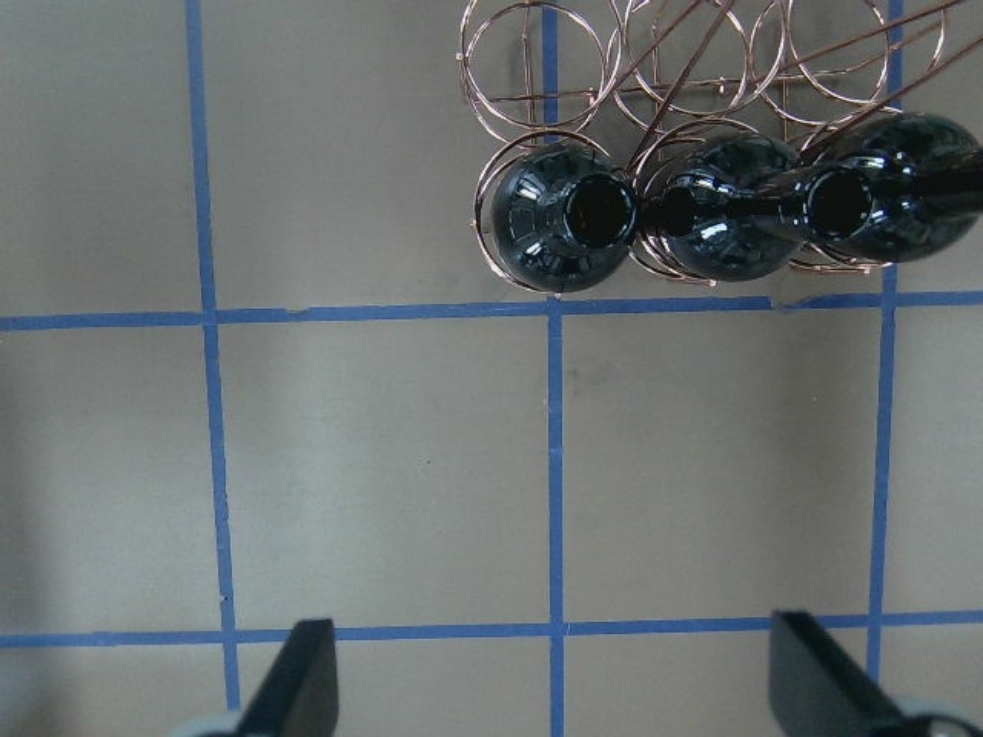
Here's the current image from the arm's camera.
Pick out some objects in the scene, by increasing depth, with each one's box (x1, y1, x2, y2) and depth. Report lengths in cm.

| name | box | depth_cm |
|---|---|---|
| dark glass bottle | [492, 141, 637, 293] | 24.8 |
| dark glass bottle | [642, 132, 869, 281] | 31.1 |
| dark glass bottle | [814, 114, 983, 263] | 31.8 |

